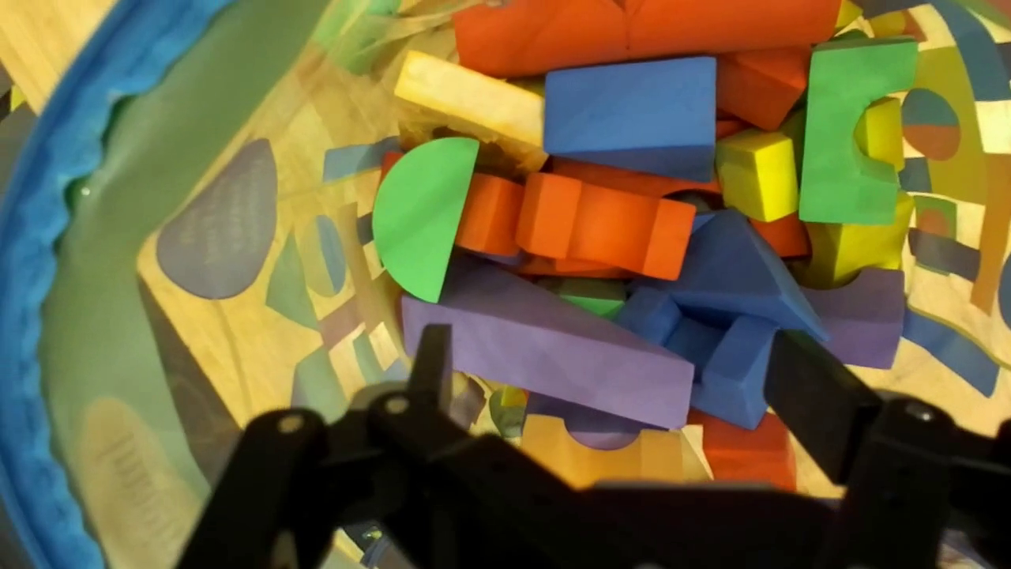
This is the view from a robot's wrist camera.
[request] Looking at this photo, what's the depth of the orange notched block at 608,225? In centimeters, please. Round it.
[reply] roughly 28 centimeters
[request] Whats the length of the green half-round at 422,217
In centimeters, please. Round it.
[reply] roughly 7 centimeters
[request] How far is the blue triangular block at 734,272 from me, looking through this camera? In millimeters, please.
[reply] roughly 271 millimeters
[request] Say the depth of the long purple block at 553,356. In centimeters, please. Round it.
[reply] roughly 28 centimeters
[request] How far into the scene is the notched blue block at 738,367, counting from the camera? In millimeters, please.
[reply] roughly 256 millimeters
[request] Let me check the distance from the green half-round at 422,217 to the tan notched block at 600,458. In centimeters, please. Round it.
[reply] roughly 15 centimeters
